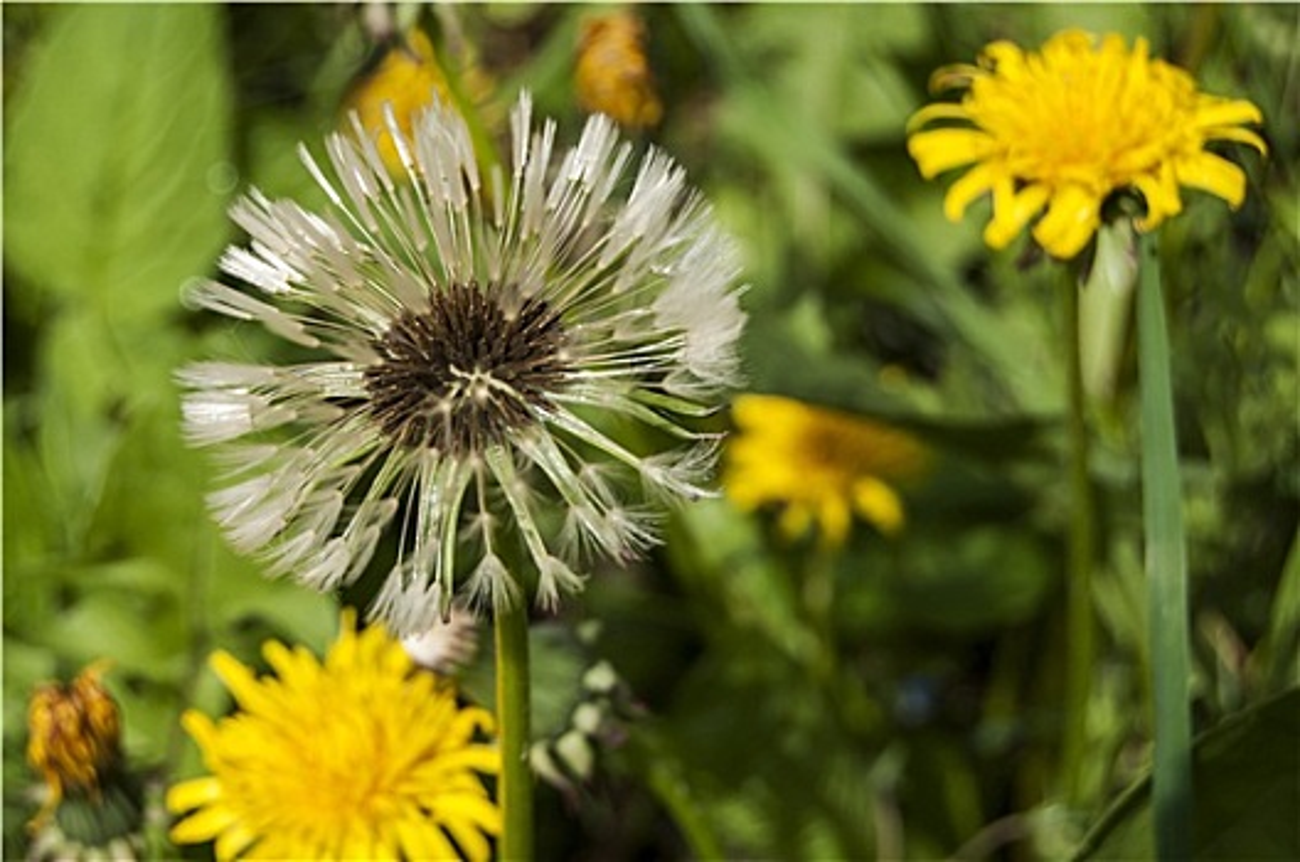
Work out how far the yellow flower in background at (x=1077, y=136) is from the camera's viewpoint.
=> roughly 259 millimeters
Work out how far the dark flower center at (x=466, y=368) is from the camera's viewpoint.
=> roughly 220 millimeters
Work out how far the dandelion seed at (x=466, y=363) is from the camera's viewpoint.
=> roughly 220 millimeters
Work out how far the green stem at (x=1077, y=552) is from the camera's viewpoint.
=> roughly 279 millimeters
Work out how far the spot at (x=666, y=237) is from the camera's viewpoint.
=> roughly 225 millimeters
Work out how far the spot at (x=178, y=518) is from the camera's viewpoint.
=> roughly 312 millimeters
